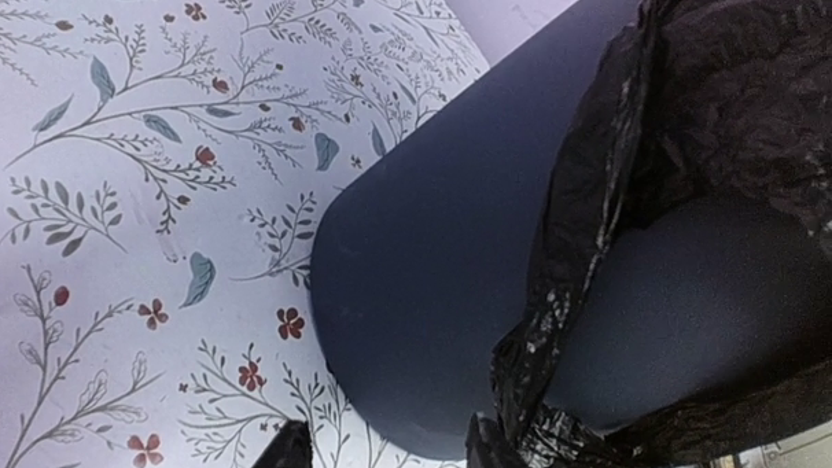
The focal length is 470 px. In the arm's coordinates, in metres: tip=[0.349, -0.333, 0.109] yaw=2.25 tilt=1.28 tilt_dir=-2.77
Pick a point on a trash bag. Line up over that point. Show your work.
Trash bag: pixel (709, 98)
Spot straight below the gripper: (199, 464)
Error right in the image ≈ 0.025 m
Error up in the image ≈ 0.062 m
Image right, in the arm's axes = (cos(yaw), sin(yaw)) = (cos(2.25), sin(2.25)) = (-0.628, 0.778)
Image up, in the arm's axes = (-sin(yaw), cos(yaw)) = (-0.778, -0.628)
Move = error right × image right + error up × image up = 0.025 × (-0.628, 0.778) + 0.062 × (-0.778, -0.628) = (-0.064, -0.019) m
Target = tip + move = (0.349, -0.333) + (-0.064, -0.019) = (0.285, -0.352) m
Distance to move = √((-0.064)² + (-0.019)²) = 0.067 m
Lined up to begin with (within 0.02 m)? 0.067 ≥ 0.02, so no
